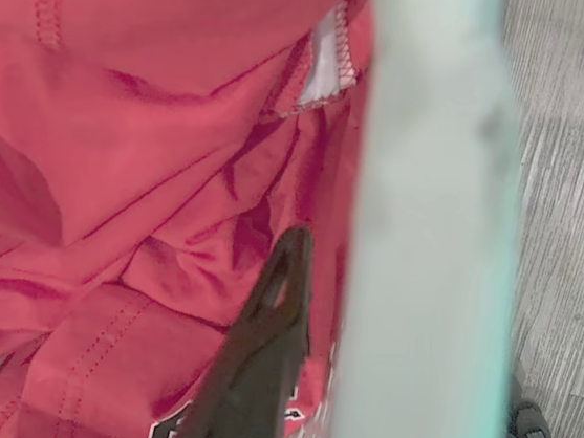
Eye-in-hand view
The spot at <129, 27> has a depth from the camera of 10.6 centimetres.
The spot at <94, 224> and the spot at <574, 370> are 39.7 centimetres apart.
The depth of the spot at <21, 169> is 14.8 centimetres.
